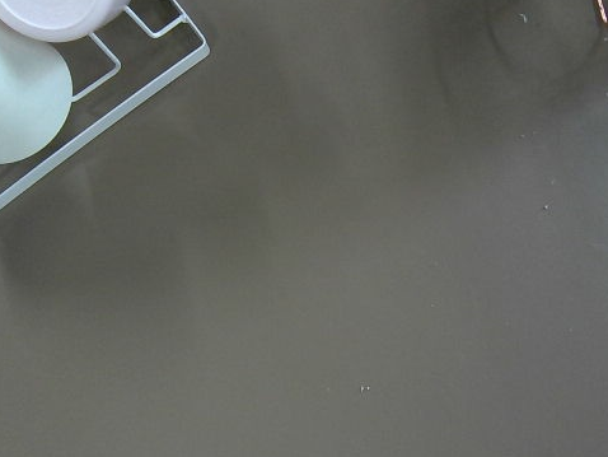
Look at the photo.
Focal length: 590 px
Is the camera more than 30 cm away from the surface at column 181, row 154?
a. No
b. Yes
b.
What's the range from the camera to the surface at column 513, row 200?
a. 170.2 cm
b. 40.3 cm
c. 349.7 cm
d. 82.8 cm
b.
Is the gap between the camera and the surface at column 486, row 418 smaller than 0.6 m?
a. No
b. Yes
b.
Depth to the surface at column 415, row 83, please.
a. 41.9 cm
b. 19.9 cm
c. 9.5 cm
a.
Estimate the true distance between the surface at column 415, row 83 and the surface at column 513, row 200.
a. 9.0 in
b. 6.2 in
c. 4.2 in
c.
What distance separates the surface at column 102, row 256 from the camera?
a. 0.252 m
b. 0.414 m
b.
